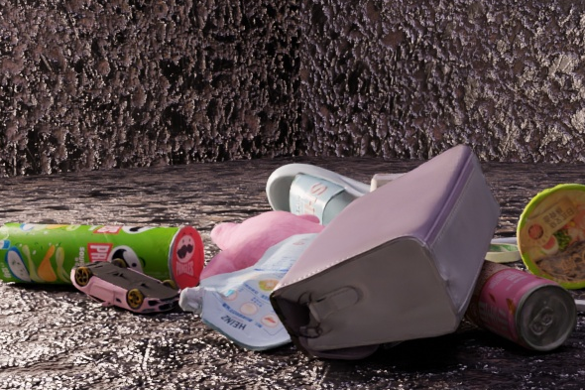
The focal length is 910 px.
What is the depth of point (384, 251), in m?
0.713
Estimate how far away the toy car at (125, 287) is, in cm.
90.7
